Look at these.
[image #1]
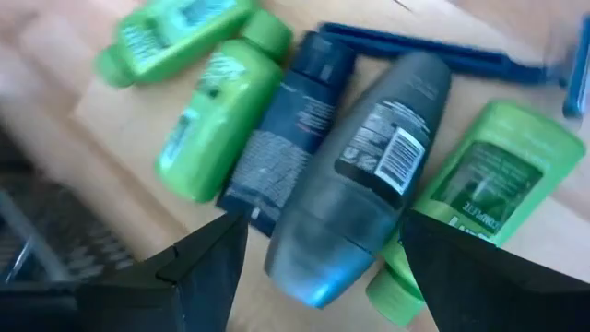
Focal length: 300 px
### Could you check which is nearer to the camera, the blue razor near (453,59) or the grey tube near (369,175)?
The grey tube, I think.

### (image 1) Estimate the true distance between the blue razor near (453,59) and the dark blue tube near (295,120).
approx 7.6 cm

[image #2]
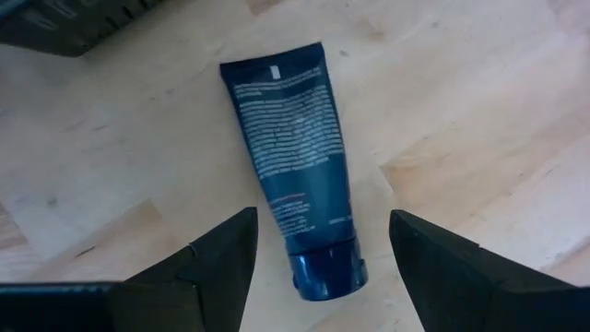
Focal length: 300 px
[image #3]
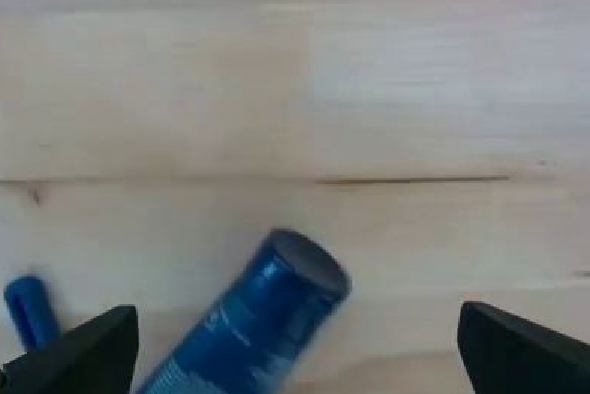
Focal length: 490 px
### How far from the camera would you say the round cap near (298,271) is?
Its depth is about 12.9 cm.

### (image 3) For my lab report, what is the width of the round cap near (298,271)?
About 2.6 cm across.

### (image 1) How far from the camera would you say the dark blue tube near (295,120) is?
Depth: 13.9 cm.

